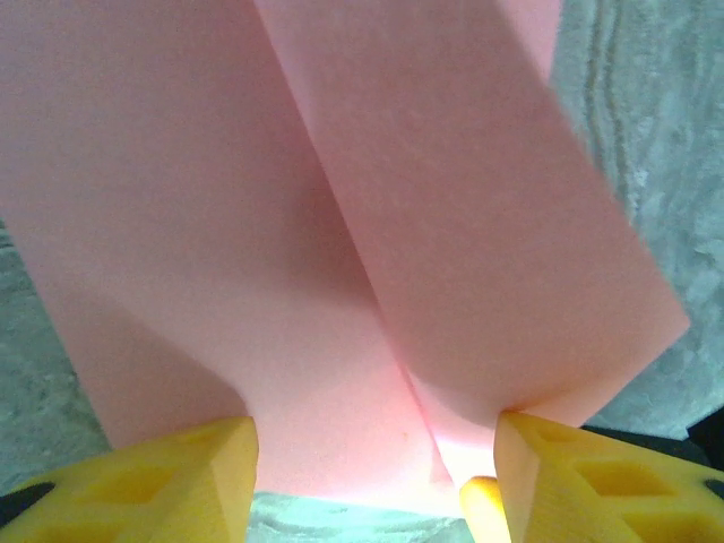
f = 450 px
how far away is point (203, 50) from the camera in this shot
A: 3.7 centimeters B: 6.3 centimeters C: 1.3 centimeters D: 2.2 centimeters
B: 6.3 centimeters
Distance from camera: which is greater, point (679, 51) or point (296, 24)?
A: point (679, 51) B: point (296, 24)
A: point (679, 51)
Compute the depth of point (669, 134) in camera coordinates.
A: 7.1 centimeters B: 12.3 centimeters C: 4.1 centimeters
B: 12.3 centimeters
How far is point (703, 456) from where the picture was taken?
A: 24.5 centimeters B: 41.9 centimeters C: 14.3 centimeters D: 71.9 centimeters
C: 14.3 centimeters
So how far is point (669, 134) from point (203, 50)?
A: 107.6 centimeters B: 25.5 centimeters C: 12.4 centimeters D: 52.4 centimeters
C: 12.4 centimeters
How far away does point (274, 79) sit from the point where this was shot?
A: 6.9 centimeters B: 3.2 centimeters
A: 6.9 centimeters
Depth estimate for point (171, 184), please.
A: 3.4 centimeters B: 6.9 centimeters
B: 6.9 centimeters
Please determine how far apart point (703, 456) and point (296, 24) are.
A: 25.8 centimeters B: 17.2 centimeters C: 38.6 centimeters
B: 17.2 centimeters
